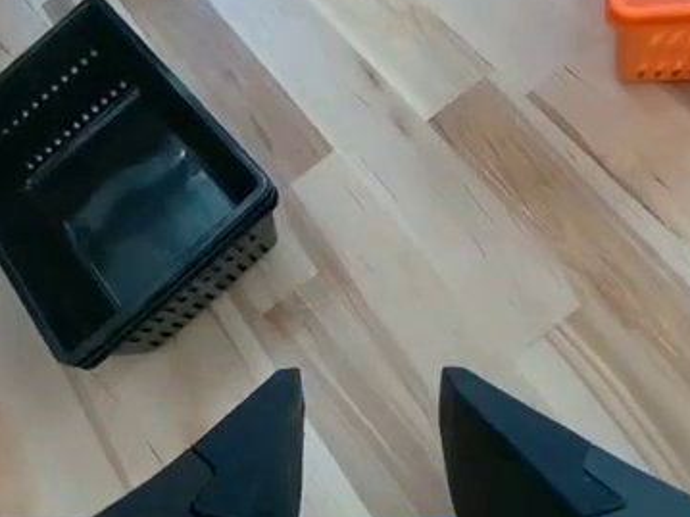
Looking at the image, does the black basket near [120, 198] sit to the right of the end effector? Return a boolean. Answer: False
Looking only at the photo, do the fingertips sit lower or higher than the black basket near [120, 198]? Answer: Lower
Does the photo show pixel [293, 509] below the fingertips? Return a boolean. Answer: True
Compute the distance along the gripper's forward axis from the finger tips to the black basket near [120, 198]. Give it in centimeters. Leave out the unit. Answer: 25.0
